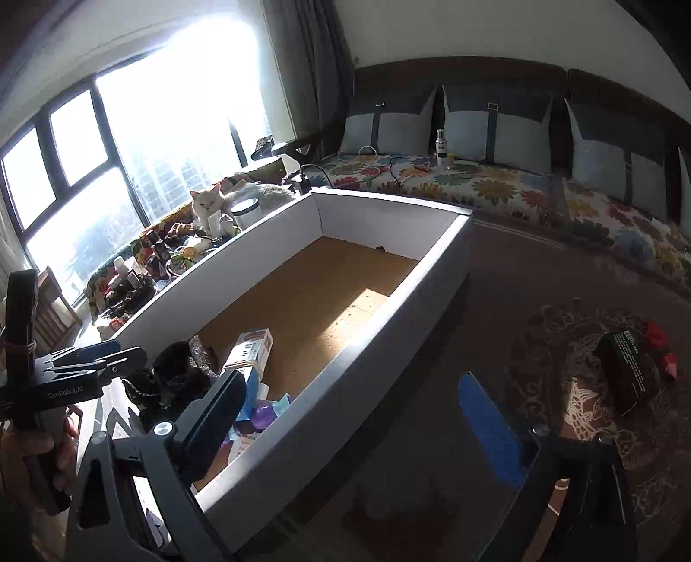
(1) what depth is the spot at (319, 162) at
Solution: 140.0 centimetres.
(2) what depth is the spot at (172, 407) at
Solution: 21.3 centimetres.
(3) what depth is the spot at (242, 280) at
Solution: 42.3 centimetres.
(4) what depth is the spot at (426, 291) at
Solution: 24.9 centimetres.
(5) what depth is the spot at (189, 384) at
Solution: 22.8 centimetres.
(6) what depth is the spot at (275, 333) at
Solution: 35.2 centimetres.
